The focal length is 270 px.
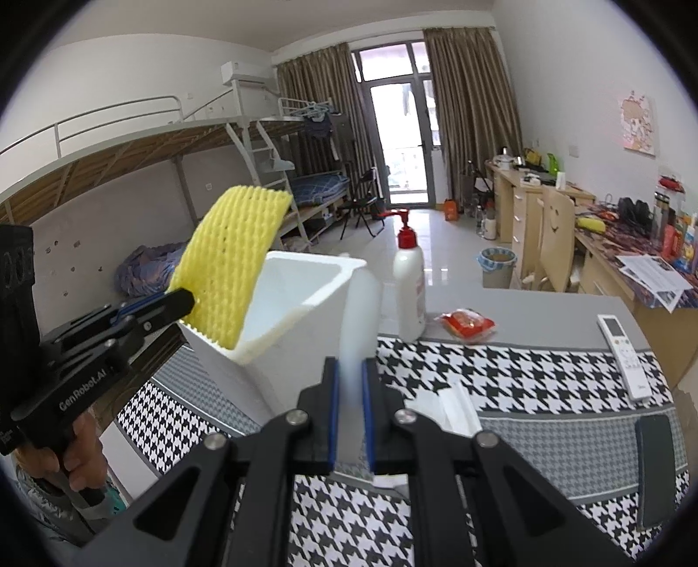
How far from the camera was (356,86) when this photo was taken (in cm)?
289.1

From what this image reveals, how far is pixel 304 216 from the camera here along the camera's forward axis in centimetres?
267.9

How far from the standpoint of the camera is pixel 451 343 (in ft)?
1.258

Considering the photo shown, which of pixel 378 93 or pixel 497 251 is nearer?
pixel 497 251

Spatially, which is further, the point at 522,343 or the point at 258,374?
the point at 522,343

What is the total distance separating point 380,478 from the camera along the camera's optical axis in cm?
22.3

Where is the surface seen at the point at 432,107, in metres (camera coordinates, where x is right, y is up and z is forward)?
(1.143, 2.619, 2.885)

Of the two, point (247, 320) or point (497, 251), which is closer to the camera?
point (247, 320)

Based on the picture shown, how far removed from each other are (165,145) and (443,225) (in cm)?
298.6

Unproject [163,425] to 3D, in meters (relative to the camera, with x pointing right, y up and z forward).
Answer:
(-0.300, -0.206, 0.315)

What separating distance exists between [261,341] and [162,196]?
265.2 centimetres

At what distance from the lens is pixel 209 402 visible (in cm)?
35.5

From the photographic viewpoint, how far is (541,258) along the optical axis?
109.9cm

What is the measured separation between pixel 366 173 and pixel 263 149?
1.240 m

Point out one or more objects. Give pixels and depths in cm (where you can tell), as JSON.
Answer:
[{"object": "folded white tissue", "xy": [458, 406], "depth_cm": 26.9}, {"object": "red packet", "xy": [467, 324], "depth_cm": 37.9}, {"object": "remote", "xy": [624, 356]}, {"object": "dark phone", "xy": [657, 462]}, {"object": "yellow net", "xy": [236, 262]}, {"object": "pale white foam sheet", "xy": [360, 305], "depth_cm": 13.8}]

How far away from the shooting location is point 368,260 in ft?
8.144

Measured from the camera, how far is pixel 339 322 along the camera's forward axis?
27.0cm

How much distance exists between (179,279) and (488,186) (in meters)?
3.152
